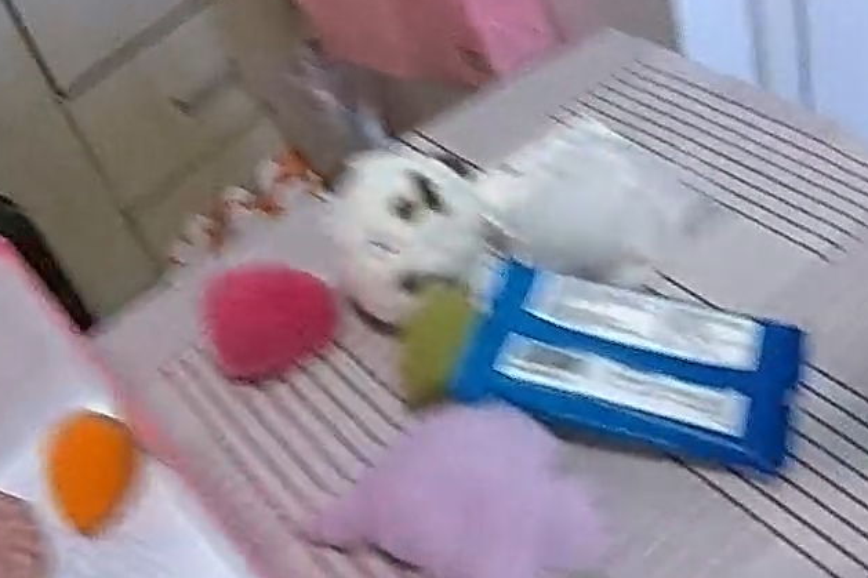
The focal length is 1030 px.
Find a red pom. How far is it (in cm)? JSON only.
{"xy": [267, 317], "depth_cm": 45.8}
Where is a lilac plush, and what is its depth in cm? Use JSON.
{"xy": [465, 523], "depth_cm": 35.3}
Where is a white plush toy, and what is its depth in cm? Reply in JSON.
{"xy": [409, 224], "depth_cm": 43.2}
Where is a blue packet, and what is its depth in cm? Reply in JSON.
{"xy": [632, 363], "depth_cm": 39.0}
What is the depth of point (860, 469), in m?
0.365
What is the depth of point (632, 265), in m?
0.445
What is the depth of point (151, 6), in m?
1.145
